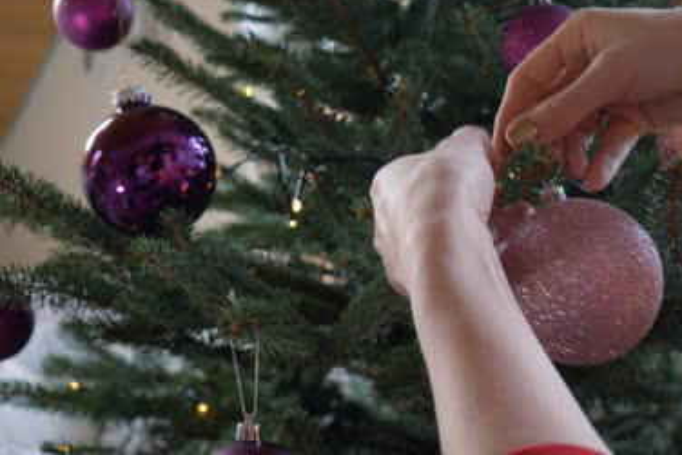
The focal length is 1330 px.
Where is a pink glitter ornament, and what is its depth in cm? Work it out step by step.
Position in the image: (583, 278)
Edges: (523, 209), (633, 345)
Span in pixels = √((633 − 523)² + (345 − 209)²) = 175 px
Physical span ≈ 9.8 cm
Distance = focal length × physical span ÷ span in pixels = 1330 × 9.8 ÷ 175 = 74.5 cm
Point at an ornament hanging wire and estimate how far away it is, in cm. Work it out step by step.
Position in the image: (256, 379)
Edges: (251, 417), (254, 339)
Span in pixels = √((254 − 251)² + (417 − 339)²) = 78 px
Physical span ≈ 4.9 cm
Distance = focal length × physical span ÷ span in pixels = 1330 × 4.9 ÷ 78 = 83.6 cm
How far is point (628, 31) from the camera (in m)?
0.740
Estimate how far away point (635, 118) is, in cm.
80.1
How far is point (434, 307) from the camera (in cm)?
54.9
